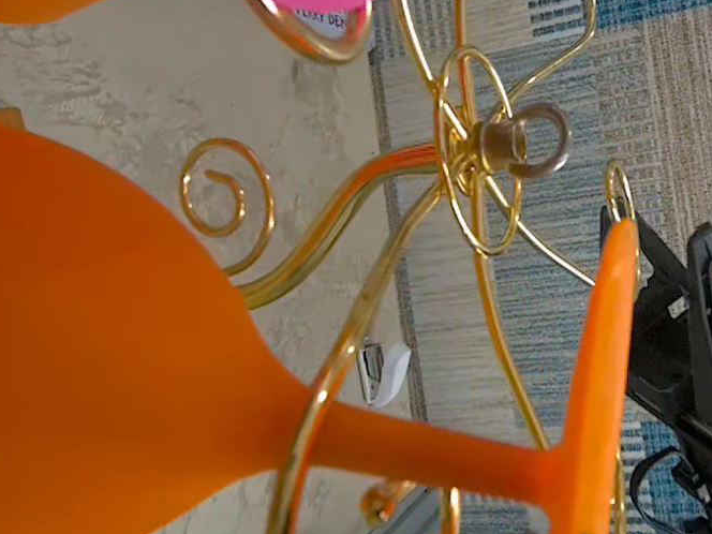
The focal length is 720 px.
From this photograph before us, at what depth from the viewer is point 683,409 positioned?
1.112 ft

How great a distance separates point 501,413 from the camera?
0.838 meters

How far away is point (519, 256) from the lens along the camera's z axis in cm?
80.0

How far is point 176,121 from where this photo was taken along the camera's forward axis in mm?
569

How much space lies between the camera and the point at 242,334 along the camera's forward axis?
0.122m

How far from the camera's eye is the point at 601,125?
733 mm

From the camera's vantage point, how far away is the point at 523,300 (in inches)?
31.68

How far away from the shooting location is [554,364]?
79.5 centimetres

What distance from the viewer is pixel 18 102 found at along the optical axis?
47.0 centimetres
